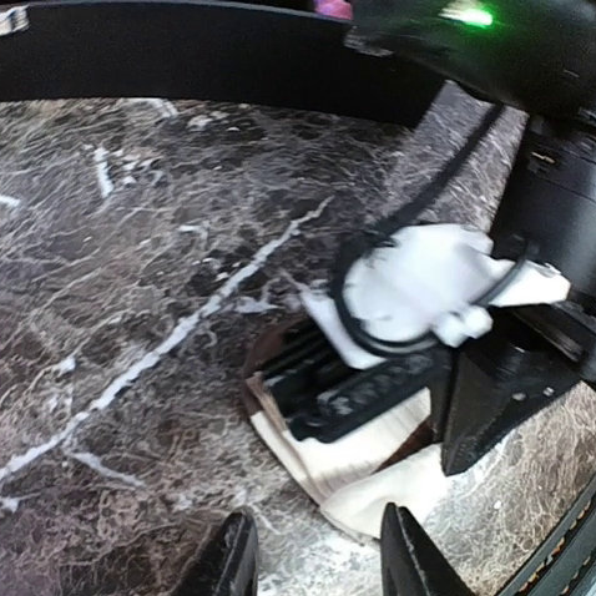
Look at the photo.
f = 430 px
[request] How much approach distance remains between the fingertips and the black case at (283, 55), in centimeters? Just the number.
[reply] 21.3
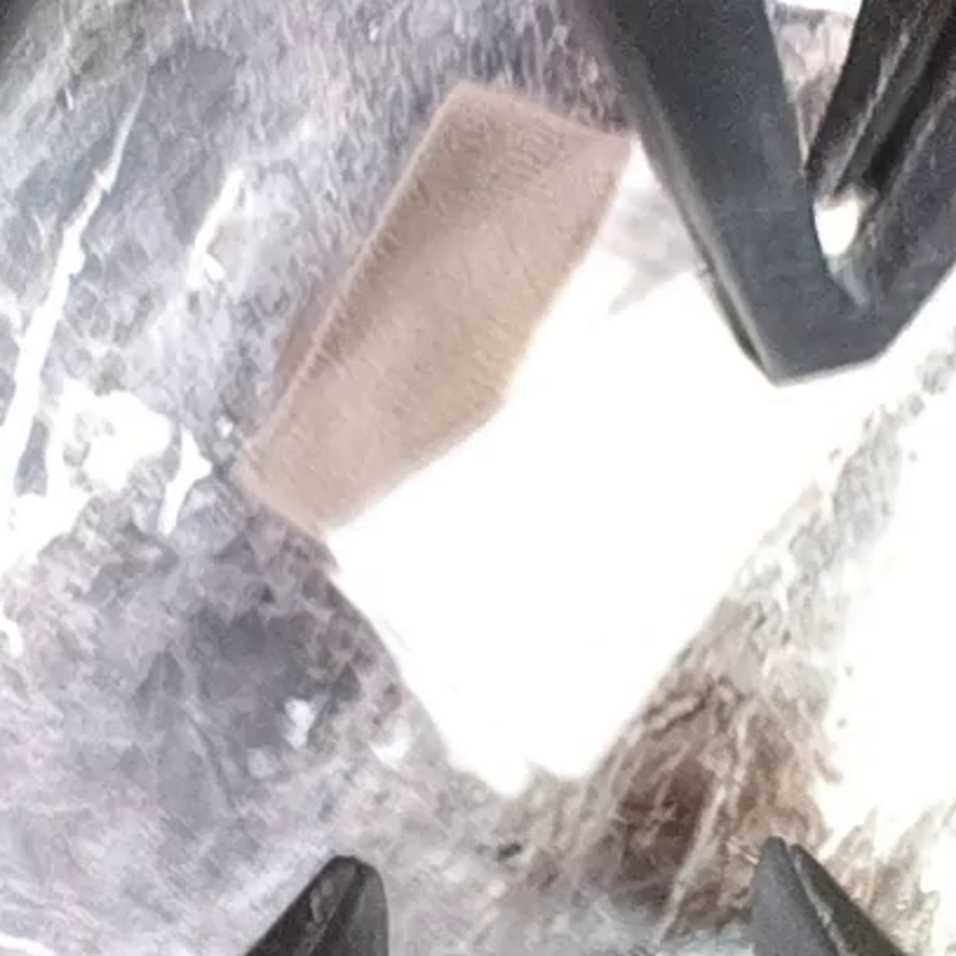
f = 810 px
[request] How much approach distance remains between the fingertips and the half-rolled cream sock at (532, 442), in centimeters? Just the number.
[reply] 2.4
